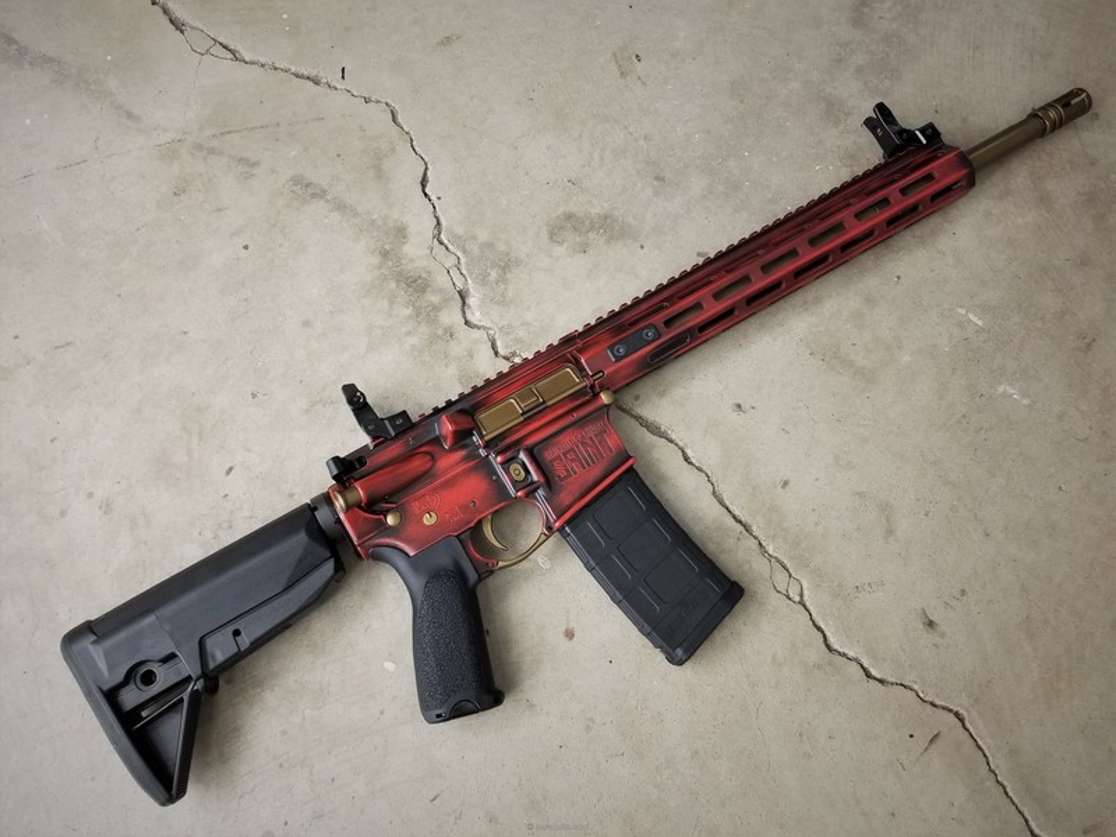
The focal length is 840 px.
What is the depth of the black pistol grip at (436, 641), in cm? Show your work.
Edges: (388, 546), (445, 722)
Actual size ≈ 12.0 cm
Size in the image = √((445 - 388)² + (722 - 546)²) = 185 px
Distance = focal length · actual size / size in the image = 840 · 12.0 / 185 = 54.5 cm
